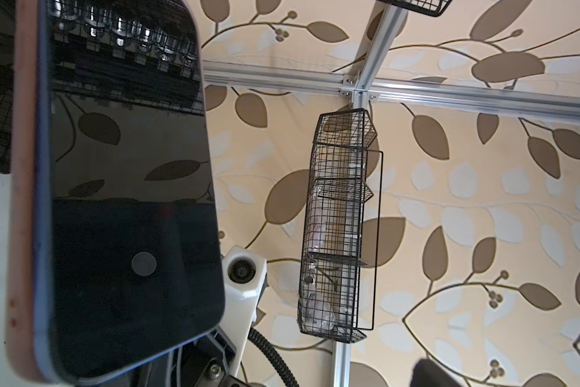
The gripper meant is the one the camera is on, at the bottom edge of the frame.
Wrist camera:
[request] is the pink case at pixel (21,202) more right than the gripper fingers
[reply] No.
